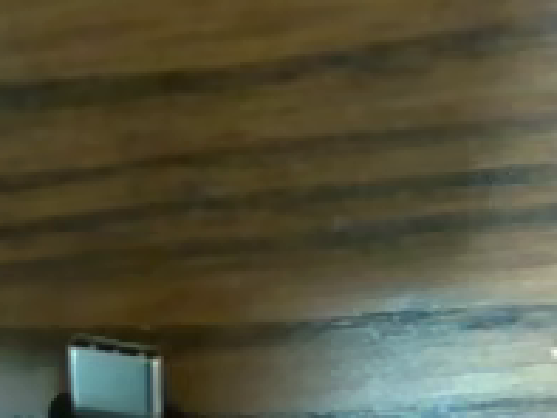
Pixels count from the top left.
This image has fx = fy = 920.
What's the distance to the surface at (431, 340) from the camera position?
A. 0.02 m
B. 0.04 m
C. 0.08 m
C.
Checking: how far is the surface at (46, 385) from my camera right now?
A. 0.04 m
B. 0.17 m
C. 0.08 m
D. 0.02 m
C.
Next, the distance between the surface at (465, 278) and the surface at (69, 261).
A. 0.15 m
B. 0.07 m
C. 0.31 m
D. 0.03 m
D.
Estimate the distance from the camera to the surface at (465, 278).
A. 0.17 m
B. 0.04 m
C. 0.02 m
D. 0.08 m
D.
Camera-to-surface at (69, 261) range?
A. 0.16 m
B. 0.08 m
B.
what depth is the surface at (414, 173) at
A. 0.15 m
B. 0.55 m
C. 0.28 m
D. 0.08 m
D.
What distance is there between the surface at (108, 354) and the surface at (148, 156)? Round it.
0.02 m.
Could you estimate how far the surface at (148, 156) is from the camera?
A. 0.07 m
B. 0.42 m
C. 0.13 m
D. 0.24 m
A.
